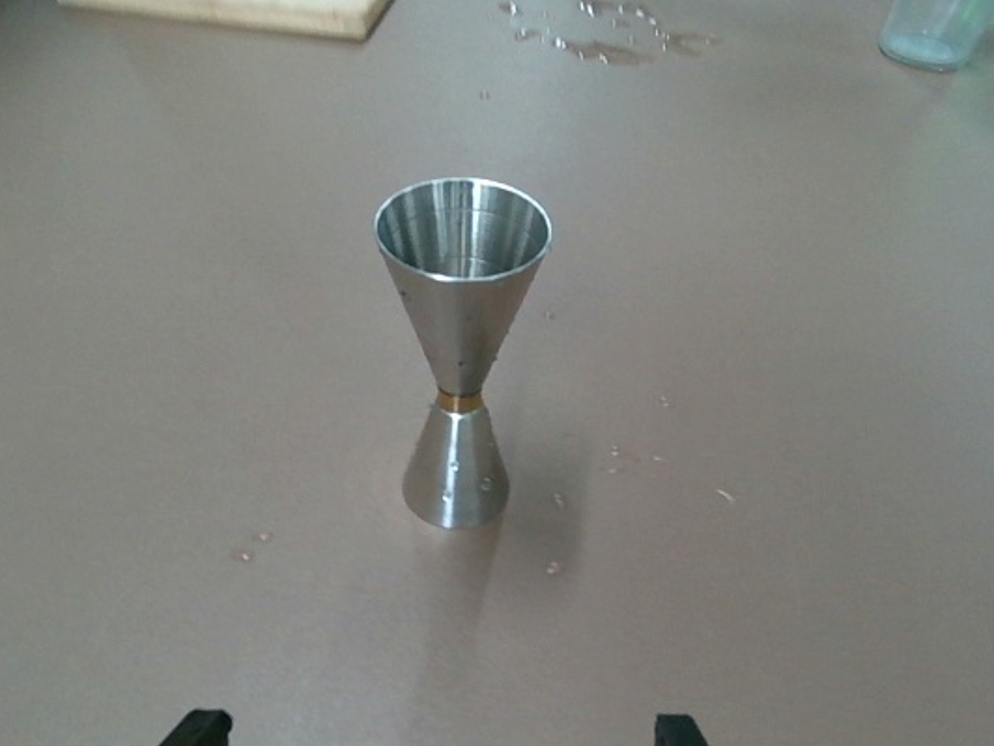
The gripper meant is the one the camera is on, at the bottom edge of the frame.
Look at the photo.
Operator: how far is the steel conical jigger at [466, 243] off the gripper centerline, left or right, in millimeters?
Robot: It's 3 mm to the right.
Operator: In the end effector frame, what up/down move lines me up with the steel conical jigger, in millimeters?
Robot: Looks like 119 mm up.
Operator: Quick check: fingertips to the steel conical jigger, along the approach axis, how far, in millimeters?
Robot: 58 mm from the fingertips.
